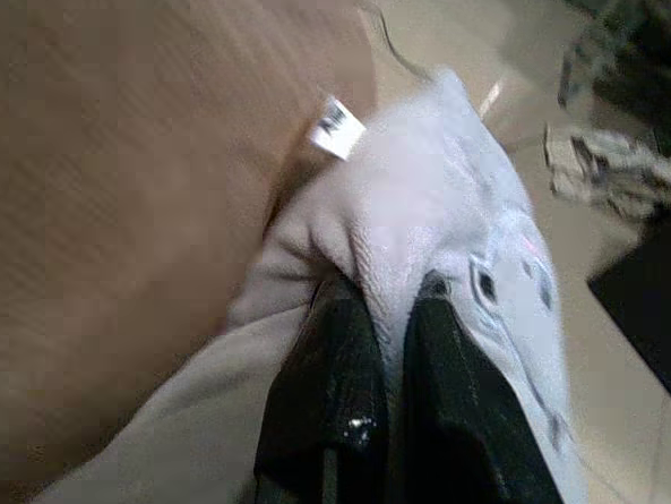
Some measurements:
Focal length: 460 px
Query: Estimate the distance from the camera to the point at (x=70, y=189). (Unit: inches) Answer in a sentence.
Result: The point at (x=70, y=189) sits about 5 in away.
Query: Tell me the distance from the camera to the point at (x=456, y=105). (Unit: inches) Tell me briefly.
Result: Depth: 8 in.
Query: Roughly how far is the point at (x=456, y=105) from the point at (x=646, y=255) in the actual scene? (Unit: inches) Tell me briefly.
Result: Estimated: 33 in.
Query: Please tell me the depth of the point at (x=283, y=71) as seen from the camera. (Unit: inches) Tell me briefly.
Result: Maybe 9 in.
